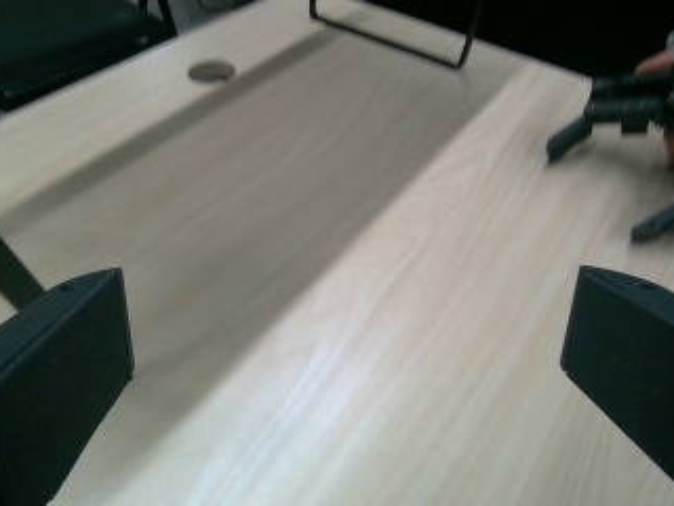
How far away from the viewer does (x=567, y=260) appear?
1.212ft

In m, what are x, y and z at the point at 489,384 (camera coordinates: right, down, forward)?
(0.095, 0.083, 0.295)

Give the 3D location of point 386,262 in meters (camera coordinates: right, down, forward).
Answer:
(0.037, 0.007, 0.354)

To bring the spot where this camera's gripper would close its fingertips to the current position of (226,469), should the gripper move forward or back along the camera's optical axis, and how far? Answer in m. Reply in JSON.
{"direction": "forward", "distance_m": 0.134}

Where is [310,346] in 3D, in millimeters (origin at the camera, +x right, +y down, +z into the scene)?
(-18, 62, 301)

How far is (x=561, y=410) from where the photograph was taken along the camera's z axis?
28.8cm

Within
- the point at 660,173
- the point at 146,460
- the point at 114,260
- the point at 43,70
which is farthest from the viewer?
the point at 43,70

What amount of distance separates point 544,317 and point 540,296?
18 mm

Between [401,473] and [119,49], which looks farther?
[119,49]

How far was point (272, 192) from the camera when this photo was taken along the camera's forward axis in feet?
1.300

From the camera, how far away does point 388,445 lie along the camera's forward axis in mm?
264

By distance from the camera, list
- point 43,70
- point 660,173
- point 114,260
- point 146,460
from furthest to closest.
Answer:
1. point 43,70
2. point 660,173
3. point 114,260
4. point 146,460

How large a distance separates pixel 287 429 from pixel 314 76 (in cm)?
40.8

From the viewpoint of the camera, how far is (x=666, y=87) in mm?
440

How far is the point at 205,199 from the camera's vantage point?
38.5 cm

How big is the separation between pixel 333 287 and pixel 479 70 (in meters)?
0.378

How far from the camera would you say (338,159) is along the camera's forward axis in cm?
43.3

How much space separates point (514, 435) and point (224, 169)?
0.309m

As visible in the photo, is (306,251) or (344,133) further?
(344,133)

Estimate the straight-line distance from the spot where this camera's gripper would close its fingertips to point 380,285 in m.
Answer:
0.228

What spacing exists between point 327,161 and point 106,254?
8.27 inches

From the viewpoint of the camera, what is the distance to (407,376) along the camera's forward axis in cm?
29.4

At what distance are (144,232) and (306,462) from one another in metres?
0.216

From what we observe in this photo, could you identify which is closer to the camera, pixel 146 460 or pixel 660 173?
pixel 146 460

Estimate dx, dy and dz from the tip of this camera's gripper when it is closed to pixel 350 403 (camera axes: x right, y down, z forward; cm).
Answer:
(0.7, 8.4, 16.5)

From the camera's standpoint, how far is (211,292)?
0.325 m

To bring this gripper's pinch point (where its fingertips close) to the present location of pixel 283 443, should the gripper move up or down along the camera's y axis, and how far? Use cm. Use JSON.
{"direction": "down", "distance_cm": 10.2}
